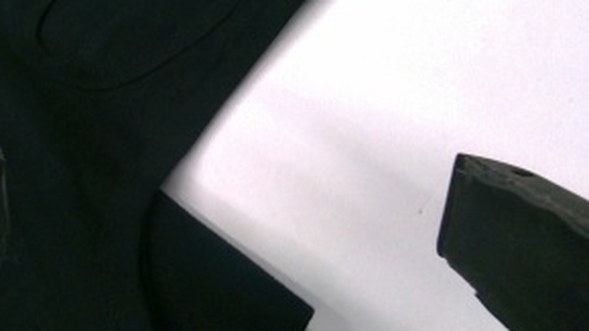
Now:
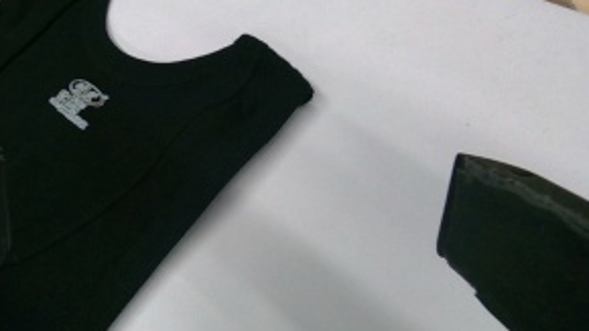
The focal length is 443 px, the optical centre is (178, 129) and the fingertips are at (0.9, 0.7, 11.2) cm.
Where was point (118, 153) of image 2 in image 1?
[203, 4]
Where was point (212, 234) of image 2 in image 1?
[282, 56]
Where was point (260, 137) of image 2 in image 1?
out of view
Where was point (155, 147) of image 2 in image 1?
out of view
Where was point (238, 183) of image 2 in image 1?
[300, 17]
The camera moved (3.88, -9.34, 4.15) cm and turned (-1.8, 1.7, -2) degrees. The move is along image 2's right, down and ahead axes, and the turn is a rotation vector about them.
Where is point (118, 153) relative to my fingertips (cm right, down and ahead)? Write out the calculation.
Match in image 1: (203, 4)
Lens distortion: small
Without the rotation = (203, 4) rotated by (1.8, -1.7, 2) degrees = (195, -10)
Shift in y = -10 - 153 = -163 px
Pixels from centre = -10 - 129 = -139 px
Depth = (focal length * move down - pixels from centre * move ahead) / shift = (443 * (-9.34) - (-139) * 4.15) / (-163) = (-4137.62 - (-576.85)) / (-163) = -3560.77 / (-163) = 21.8 cm
Right of the camera = (x - centre x) * depth / focal length = (118 - 178) * 21.8 / 443 = -3.0 cm
Down from the camera = (y - centre y) * depth / focal length = (153 - 129) * 21.8 / 443 = 1.2 cm
Offset = (right, down, depth) - fingertips = (-3.0, 1.2, 21.8) - (0.9, 0.7, 11.2) = (-3.9, 0.5, 10.6) cm
Between the fingers? no
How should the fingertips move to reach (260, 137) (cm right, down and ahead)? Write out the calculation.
Match in image 1: out of view, so can't triangulate
Depth by eye ~ 20.5 cm
Right of the camera = (x - centre x) * depth / focal length = (260 - 178) * 20.5 / 443 = 3.8 cm
Down from the camera = (y - centre y) * depth / focal length = (137 - 129) * 20.5 / 443 = 0.4 cm
Offset = (right, down, depth) - fingertips = (3.8, 0.4, 20.5) - (0.9, 0.7, 11.2) = (2.9, -0.3, 9.3) cm
Between the fingers? no
